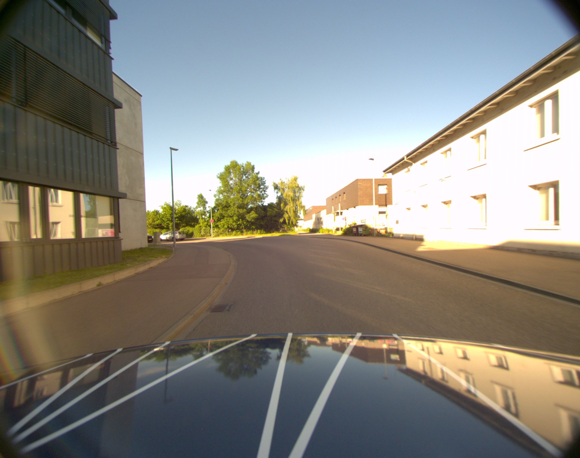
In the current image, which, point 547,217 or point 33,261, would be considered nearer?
point 33,261

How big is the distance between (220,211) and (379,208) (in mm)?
26786

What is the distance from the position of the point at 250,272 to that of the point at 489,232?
10905mm

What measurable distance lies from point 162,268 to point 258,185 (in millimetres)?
30318

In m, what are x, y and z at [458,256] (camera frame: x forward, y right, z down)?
(8.77, 7.21, 1.09)

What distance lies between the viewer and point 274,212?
40.9m

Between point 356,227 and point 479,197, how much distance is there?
51.0 ft

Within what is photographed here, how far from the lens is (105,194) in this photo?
727 cm

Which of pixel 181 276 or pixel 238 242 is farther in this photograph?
pixel 238 242

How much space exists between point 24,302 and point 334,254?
1113cm

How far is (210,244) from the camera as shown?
22259mm

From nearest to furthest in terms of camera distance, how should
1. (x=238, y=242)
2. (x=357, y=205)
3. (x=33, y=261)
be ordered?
(x=33, y=261) < (x=238, y=242) < (x=357, y=205)

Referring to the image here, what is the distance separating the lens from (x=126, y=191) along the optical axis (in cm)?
1349

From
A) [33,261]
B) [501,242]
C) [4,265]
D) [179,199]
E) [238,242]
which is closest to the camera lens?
[4,265]

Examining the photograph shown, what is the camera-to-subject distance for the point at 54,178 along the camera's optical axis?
5.96 m

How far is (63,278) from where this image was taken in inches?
236

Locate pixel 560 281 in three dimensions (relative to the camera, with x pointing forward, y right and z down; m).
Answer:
(5.08, 6.72, 1.25)

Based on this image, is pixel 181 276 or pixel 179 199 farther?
pixel 179 199

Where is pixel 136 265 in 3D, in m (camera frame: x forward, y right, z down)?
(7.78, -5.92, 1.31)

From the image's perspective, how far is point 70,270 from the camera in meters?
6.27

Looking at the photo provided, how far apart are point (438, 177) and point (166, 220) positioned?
128 ft

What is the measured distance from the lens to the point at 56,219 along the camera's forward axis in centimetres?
599

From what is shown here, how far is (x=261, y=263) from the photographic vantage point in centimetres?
983
